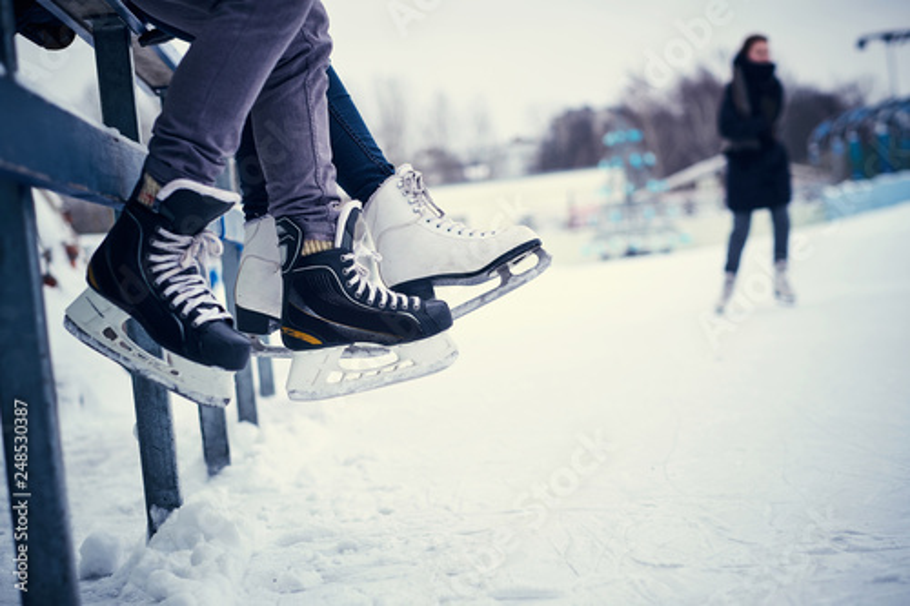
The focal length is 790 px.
The maximum extent of the black ice skate located at (162, 292) is roughly 0.34 meters.
The black ice skate located at (162, 292) is at a depth of 1.23 meters.
